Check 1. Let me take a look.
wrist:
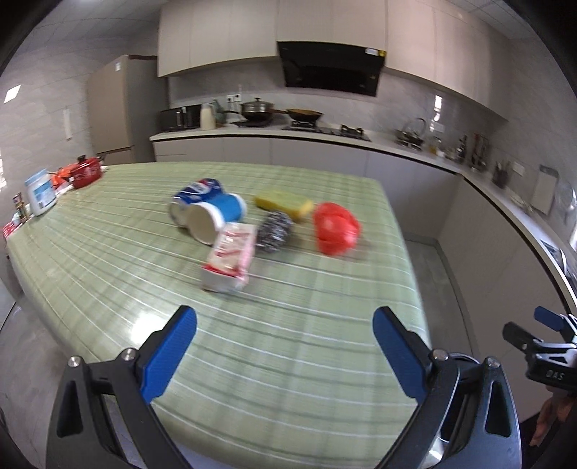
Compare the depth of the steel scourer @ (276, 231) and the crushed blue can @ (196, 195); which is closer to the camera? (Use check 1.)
steel scourer
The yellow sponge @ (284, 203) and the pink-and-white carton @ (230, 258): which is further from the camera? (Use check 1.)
yellow sponge
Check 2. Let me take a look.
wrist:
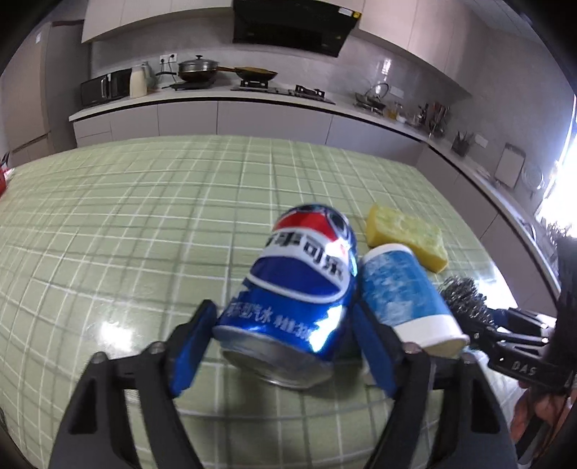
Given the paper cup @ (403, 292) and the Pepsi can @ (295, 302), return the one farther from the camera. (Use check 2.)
paper cup
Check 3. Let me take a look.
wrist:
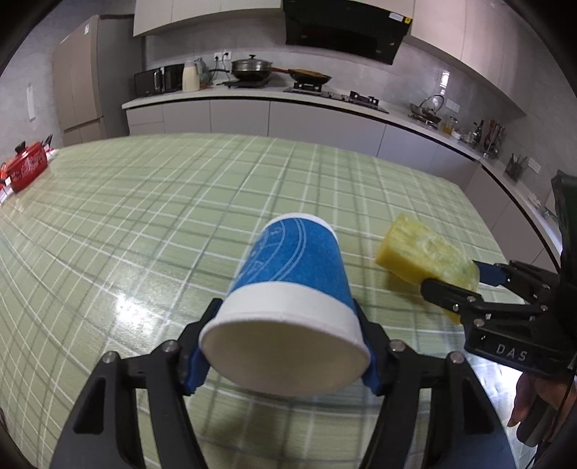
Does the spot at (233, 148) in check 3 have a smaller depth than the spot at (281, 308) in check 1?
no
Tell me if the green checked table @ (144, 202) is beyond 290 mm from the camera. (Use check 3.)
no
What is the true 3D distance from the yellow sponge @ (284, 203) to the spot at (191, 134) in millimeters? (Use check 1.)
1774
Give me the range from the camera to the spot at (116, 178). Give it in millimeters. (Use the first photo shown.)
617
